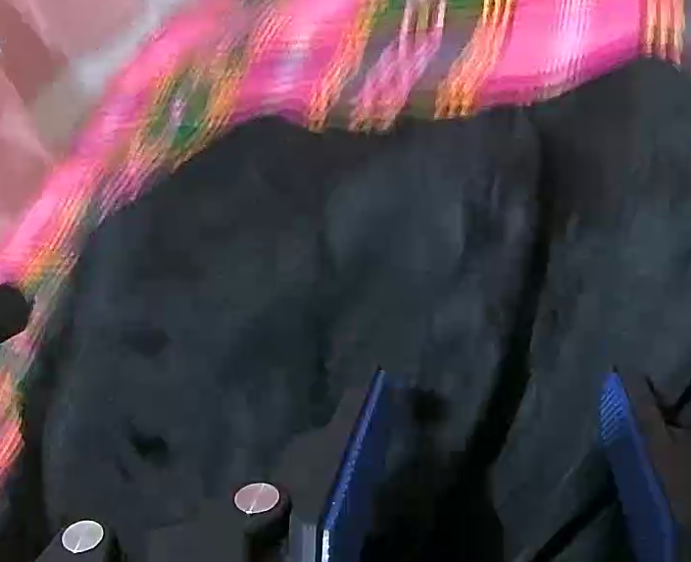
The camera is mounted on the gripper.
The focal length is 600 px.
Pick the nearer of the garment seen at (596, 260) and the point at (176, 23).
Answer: garment seen at (596, 260)
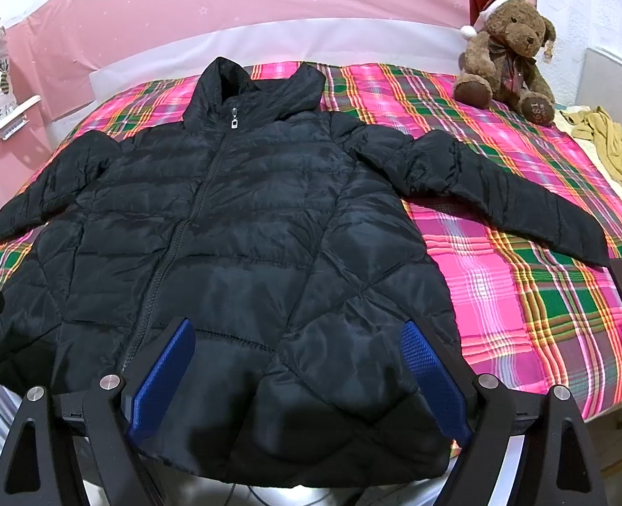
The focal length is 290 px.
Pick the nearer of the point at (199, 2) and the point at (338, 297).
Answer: point at (338, 297)
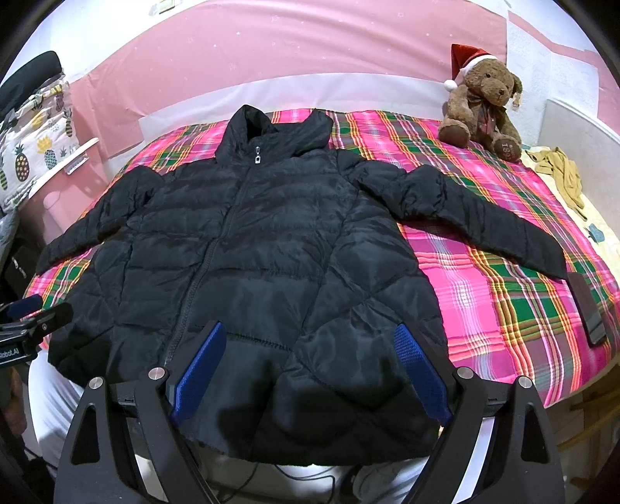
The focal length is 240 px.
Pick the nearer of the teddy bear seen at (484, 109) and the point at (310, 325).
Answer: point at (310, 325)
